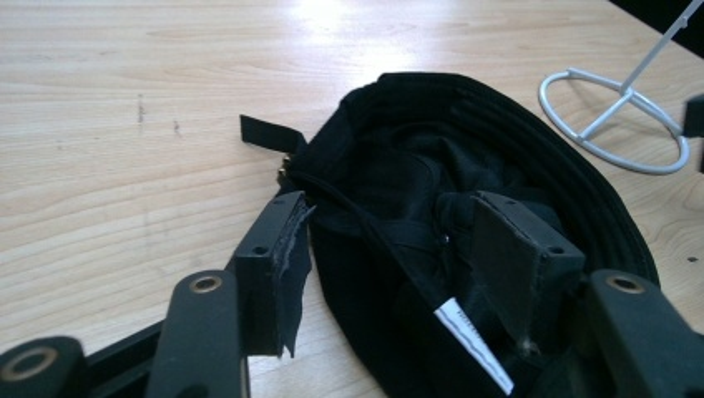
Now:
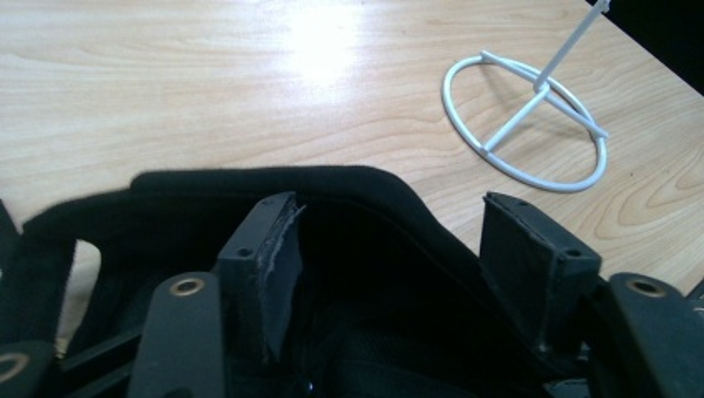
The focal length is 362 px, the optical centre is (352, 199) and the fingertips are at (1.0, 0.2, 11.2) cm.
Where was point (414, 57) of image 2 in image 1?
[512, 72]
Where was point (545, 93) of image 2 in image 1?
[630, 95]
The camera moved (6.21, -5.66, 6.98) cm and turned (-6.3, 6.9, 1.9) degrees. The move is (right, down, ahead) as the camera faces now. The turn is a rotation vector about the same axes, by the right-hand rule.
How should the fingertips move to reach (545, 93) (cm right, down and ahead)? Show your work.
Same point in image 1: (630, 95)
Lens distortion: small
Corrected for the turn = (630, 95) rotated by (6.3, -6.9, -1.9) degrees = (571, 52)
Parallax in y = 52 - 93 = -41 px
Pixels from centre = 52 - 199 = -147 px
Depth = (focal length · move down - pixels from centre · move ahead) / parallax = (362 · (-5.66) - (-147) · 6.98) / (-41) = (-2048.92 - (-1026.06)) / (-41) = -1022.86 / (-41) = 24.9 cm
Right of the camera ≈ 13.4 cm
Down from the camera ≈ -7.4 cm
From the fingertips = (right, down, depth) - fingertips = (13.4, -7.4, 24.9) - (1.0, 0.2, 11.2) = (12.4, -7.6, 13.7) cm
Would closing now pinch that exact spot? no
